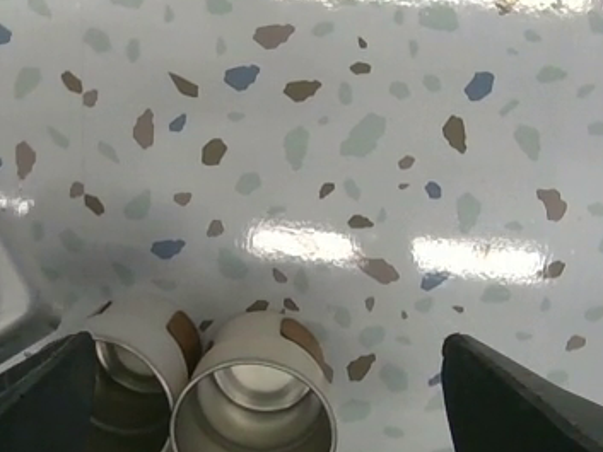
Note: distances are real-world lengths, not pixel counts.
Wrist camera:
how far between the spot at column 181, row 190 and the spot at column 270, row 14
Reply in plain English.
They're about 10.3 cm apart.
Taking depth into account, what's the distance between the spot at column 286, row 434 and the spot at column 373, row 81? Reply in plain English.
They're about 19.2 cm apart.
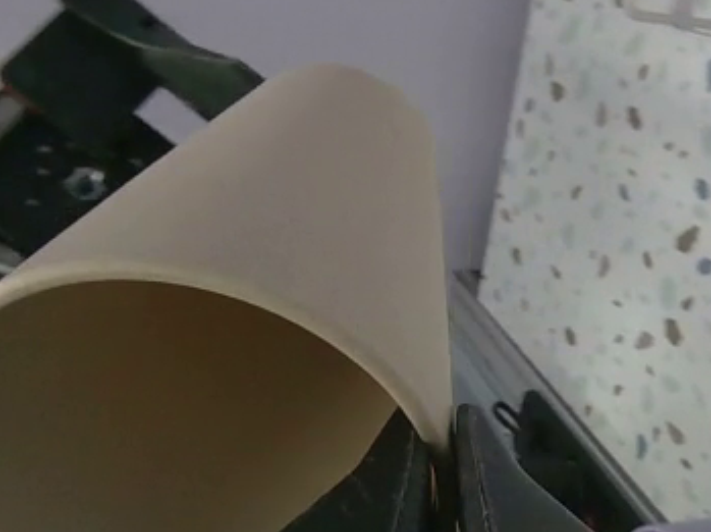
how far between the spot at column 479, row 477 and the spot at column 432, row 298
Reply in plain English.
They're about 5.3 cm apart.
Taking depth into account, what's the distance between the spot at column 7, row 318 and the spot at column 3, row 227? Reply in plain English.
They're about 22.8 cm apart.
